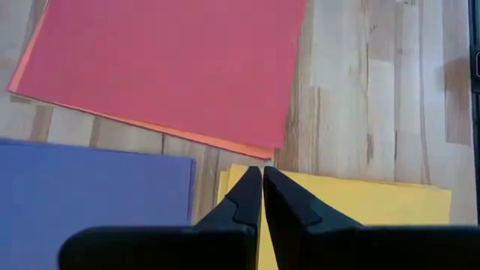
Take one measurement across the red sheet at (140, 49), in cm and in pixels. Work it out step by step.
Real span ~ 31.4 cm
Opposite edges: (39, 33), (292, 74)
Apparent span = sqrt((292 - 39)**2 + (74 - 33)**2) = 256 px
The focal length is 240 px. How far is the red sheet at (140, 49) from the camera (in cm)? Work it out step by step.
Depth = focal length * real span / apparent span = 240 * 31.4 / 256 = 29.4 cm
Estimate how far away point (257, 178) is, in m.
0.088
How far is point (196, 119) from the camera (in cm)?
30.2
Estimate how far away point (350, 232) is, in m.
0.040
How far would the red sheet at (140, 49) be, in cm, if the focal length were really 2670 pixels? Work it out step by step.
Depth = focal length * real span / apparent span = 2670 * 31.4 / 256 = 327.5 cm
